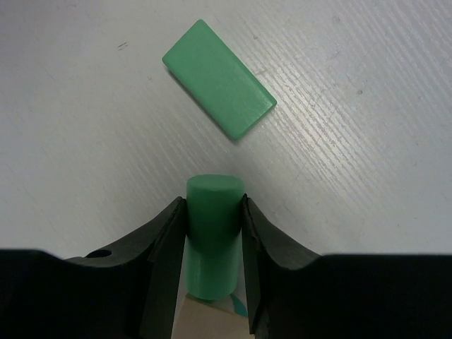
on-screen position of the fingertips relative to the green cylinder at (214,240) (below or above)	Above.
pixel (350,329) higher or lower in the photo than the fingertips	Lower.
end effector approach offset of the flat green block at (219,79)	1.9 inches.
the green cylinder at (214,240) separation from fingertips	0.9 inches.
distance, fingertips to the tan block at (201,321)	2.4 inches.
